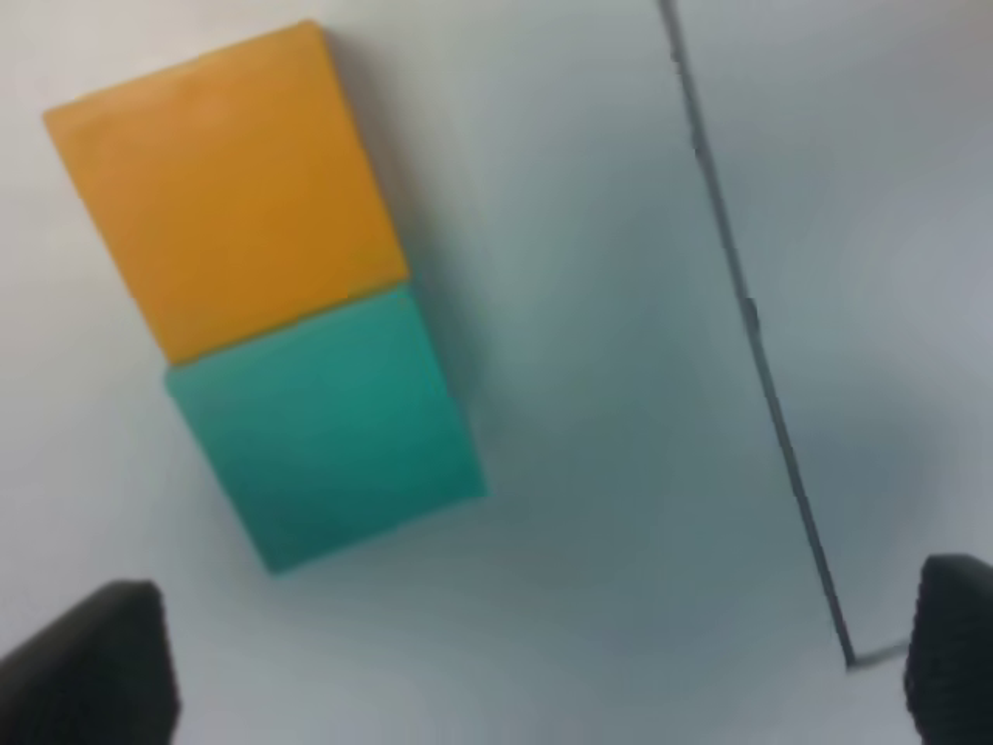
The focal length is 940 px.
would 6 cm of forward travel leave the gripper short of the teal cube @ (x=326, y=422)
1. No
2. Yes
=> 1
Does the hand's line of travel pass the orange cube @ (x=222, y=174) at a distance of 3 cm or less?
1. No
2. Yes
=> 1
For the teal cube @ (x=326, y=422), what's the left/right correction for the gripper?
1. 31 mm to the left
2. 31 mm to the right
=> 1
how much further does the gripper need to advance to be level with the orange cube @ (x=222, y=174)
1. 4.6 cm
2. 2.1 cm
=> 1
